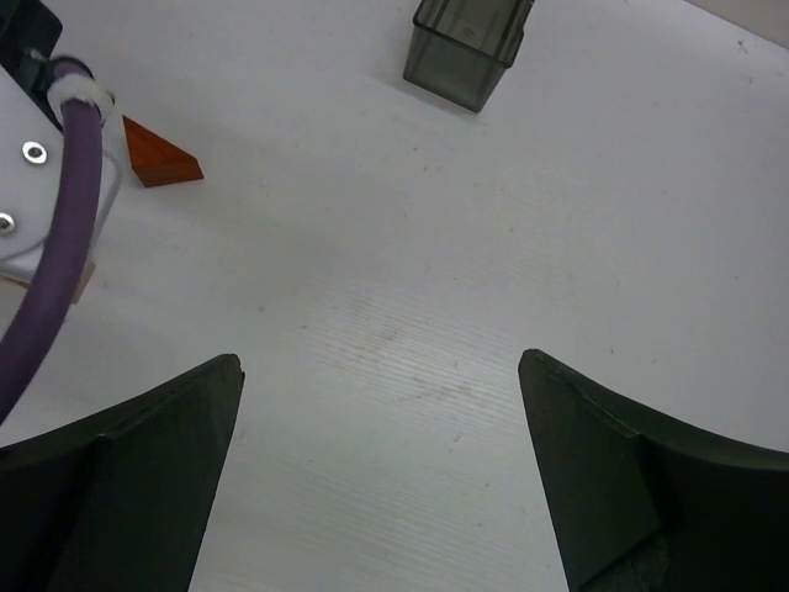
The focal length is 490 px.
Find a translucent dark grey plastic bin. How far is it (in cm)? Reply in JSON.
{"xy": [466, 40], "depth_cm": 35.1}
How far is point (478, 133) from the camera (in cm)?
41.0
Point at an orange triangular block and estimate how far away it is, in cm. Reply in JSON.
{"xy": [160, 163], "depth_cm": 32.4}
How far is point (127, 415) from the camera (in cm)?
9.5
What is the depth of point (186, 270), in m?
0.338
